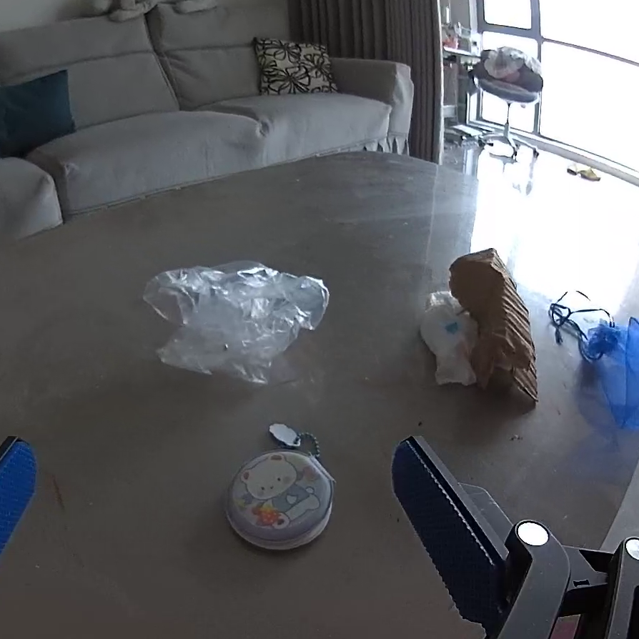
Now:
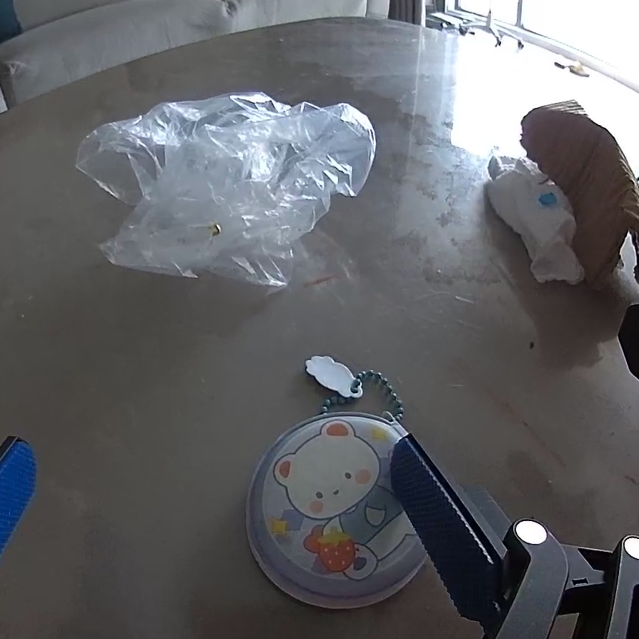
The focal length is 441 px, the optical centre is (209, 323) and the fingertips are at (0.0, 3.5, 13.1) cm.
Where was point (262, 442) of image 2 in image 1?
[238, 466]
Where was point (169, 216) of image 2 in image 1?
[199, 337]
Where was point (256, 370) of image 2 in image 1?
[240, 429]
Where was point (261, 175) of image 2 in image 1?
[254, 316]
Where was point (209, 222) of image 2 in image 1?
[222, 342]
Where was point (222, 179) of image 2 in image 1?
[232, 317]
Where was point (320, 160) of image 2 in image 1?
[291, 309]
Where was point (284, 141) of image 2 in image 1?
[271, 296]
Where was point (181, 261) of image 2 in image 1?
[204, 364]
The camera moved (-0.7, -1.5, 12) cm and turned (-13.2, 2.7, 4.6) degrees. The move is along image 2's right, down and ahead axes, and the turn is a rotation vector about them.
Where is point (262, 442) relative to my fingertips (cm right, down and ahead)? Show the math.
Same point in image 1: (238, 466)
Lens distortion: small
With the camera's turn undone = (238, 466) rotated by (13.2, -2.7, -4.6) degrees = (223, 358)
Parallax in y = 358 - 442 = -84 px
Pixels from centre = 358 - 323 = 35 px
Depth = (focal length * move down - pixels from centre * move ahead) / parallax = (441 * (-1.5) - 35 * 12) / (-84) = (-661.5 - 420) / (-84) = -1081.5 / (-84) = 12.9 cm
Right of the camera = (x - centre x) * depth / focal length = (262 - 209) * 12.9 / 441 = 1.6 cm
Down from the camera = (y - centre y) * depth / focal length = (442 - 323) * 12.9 / 441 = 3.5 cm
From the fingertips = (right, down, depth) - fingertips = (1.6, 3.5, 12.9) - (0.0, 3.5, 13.1) = (1.6, 0.0, -0.2) cm
If I closed now, would that point be between the fingertips? yes
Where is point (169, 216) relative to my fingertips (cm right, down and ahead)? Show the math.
Same point in image 1: (199, 337)
Lens distortion: too large to triangulate
Depth ~ 15.3 cm
Right of the camera = (x - centre x) * depth / focal length = (169 - 209) * 15.3 / 441 = -1.4 cm
Down from the camera = (y - centre y) * depth / focal length = (216 - 323) * 15.3 / 441 = -3.7 cm
From the fingertips = (right, down, depth) - fingertips = (-1.4, -3.7, 15.3) - (0.0, 3.5, 13.1) = (-1.4, -7.2, 2.2) cm
If I closed now, would that point be between the fingertips? no
